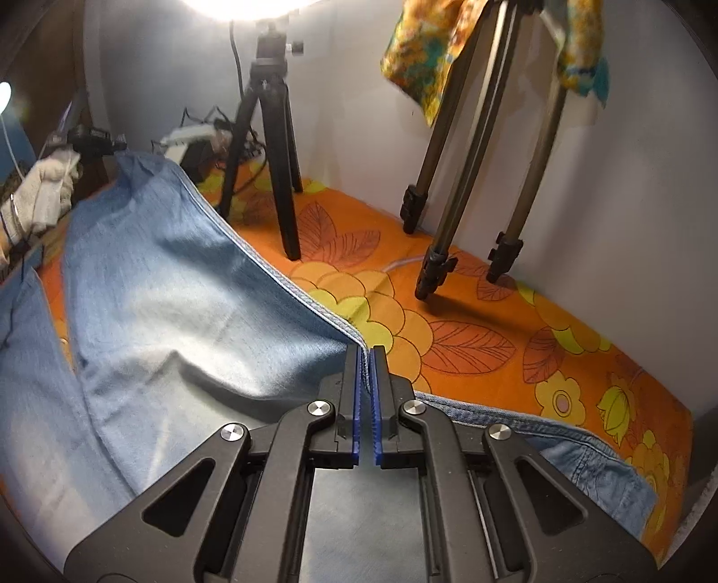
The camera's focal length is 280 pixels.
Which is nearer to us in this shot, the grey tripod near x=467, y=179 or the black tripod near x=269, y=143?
grey tripod
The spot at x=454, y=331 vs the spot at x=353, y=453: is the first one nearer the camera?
No.
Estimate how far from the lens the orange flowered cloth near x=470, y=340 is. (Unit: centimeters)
21.9
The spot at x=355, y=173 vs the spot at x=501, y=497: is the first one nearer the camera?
No.
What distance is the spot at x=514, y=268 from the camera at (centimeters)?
23.6
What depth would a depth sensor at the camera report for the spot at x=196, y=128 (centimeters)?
33.2
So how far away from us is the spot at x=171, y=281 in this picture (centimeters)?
21.1
